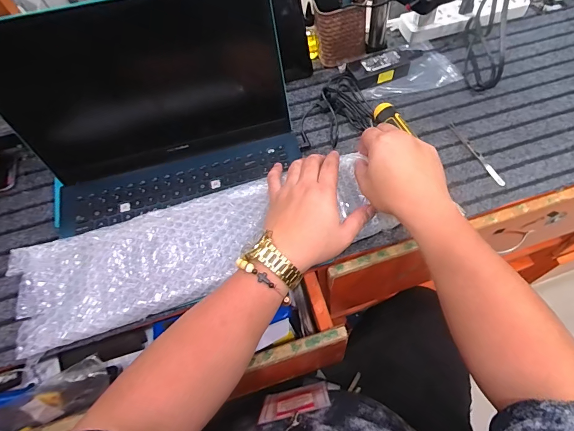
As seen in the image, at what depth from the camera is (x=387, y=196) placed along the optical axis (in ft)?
1.311

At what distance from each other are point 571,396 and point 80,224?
0.626 meters

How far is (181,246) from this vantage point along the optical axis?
0.477 m

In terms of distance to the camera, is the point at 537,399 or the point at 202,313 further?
the point at 202,313

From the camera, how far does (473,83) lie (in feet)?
2.021

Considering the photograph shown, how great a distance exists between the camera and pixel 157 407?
36.2cm

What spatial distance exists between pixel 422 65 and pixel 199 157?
0.432 metres

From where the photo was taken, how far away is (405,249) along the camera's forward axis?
0.491m

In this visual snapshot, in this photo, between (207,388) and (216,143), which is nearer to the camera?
(207,388)

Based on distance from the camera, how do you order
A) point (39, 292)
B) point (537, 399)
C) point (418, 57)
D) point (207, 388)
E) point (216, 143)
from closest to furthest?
point (537, 399) < point (207, 388) < point (39, 292) < point (216, 143) < point (418, 57)

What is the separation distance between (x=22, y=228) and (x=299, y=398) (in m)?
0.502

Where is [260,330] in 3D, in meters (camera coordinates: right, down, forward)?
(-0.028, 0.128, 0.401)

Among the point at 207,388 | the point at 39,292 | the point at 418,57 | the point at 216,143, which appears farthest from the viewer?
the point at 418,57

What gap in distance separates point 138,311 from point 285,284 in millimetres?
197

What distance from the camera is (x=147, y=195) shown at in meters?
0.559

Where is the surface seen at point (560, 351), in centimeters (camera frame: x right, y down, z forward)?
(24.8, 12.3, 30.4)

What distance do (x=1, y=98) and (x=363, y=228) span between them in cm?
49.3

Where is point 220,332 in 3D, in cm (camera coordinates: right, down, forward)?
(-6.7, 12.1, 37.9)

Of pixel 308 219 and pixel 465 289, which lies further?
pixel 308 219

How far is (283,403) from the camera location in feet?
1.655

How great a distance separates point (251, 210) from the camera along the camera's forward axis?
19.15 inches

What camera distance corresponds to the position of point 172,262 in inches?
18.60

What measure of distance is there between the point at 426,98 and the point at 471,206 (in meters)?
0.224
